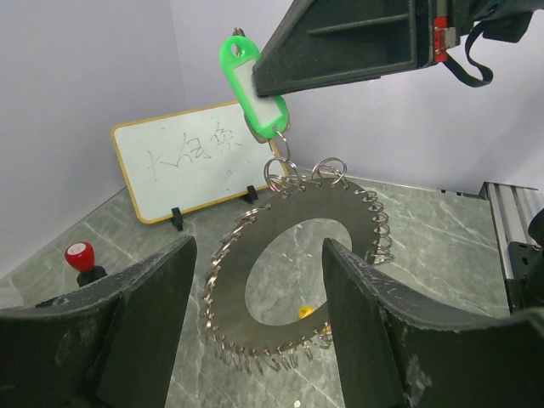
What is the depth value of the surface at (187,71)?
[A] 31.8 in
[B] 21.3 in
[A] 31.8 in
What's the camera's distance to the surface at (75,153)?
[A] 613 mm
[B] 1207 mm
[A] 613 mm
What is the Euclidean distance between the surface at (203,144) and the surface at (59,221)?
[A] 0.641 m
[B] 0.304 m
[B] 0.304 m
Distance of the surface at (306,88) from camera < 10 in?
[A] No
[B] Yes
[B] Yes
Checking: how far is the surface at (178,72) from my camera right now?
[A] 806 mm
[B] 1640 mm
[A] 806 mm
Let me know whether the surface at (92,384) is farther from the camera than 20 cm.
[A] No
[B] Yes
[A] No
